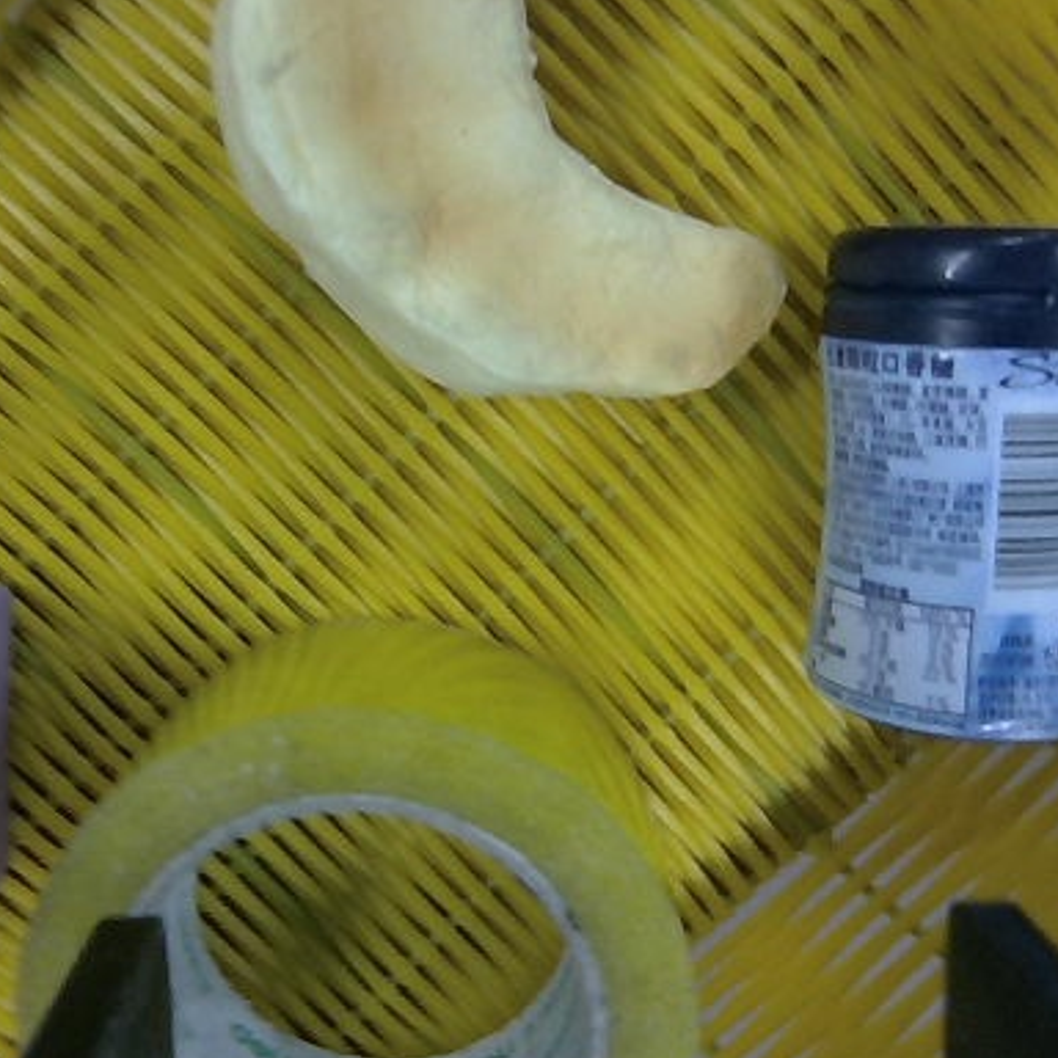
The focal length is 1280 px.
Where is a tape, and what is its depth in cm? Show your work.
Position in the image: (414, 723)
Edges: (53, 880), (659, 880)
Size in the image = 659 − 53 = 606 px
Physical size ≈ 9.4 cm
Distance = focal length × physical size ÷ size in the image = 1280 × 9.4 ÷ 606 = 19.9 cm
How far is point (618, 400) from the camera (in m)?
0.24
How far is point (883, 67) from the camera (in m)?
0.22
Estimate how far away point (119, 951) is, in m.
0.14
